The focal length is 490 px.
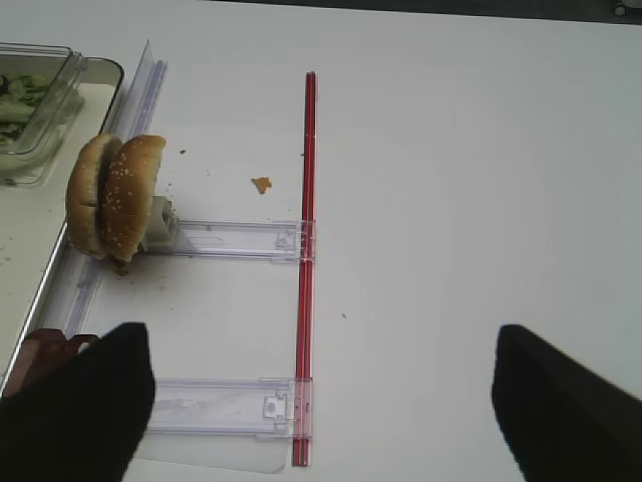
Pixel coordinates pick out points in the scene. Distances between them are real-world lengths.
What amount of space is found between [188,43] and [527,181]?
39.7 cm

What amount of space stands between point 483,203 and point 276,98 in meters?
0.236

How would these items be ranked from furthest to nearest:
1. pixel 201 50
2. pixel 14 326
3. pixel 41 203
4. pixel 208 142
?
pixel 201 50
pixel 208 142
pixel 41 203
pixel 14 326

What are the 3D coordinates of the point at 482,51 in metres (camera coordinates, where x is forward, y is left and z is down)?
(0.583, -0.187, -0.206)

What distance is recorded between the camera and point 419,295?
1.268ft

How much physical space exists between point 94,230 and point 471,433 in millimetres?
285

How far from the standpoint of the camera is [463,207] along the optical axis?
0.443 m

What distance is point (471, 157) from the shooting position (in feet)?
1.577

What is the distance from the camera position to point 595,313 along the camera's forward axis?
0.385m

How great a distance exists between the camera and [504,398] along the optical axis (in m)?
0.113

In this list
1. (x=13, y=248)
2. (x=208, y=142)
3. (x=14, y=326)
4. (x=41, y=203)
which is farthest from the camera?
(x=208, y=142)

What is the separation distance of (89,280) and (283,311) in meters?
0.151

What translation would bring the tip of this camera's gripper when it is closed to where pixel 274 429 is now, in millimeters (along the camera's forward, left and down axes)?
(202, 32, 100)

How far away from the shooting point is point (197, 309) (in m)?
0.368

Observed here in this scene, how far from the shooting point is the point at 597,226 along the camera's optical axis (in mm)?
437

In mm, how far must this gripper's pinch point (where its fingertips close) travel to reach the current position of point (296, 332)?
248

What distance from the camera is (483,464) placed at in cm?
31.7

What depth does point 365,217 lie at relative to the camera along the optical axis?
1.412 ft

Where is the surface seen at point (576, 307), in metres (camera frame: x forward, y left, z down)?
(0.388, -0.198, 0.064)

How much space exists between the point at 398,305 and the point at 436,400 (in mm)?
74

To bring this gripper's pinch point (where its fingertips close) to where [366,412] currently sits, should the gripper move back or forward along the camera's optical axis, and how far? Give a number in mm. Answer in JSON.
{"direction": "forward", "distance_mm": 212}

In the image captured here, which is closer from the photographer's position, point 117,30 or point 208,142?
point 208,142

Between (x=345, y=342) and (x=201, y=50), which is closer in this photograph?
(x=345, y=342)

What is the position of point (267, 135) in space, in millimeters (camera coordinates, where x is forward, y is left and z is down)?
(485, 56, -90)

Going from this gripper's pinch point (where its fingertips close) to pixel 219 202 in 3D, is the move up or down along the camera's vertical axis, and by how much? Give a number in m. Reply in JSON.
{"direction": "up", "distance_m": 0.054}

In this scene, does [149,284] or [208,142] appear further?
[208,142]

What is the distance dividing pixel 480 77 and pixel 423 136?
0.122 metres
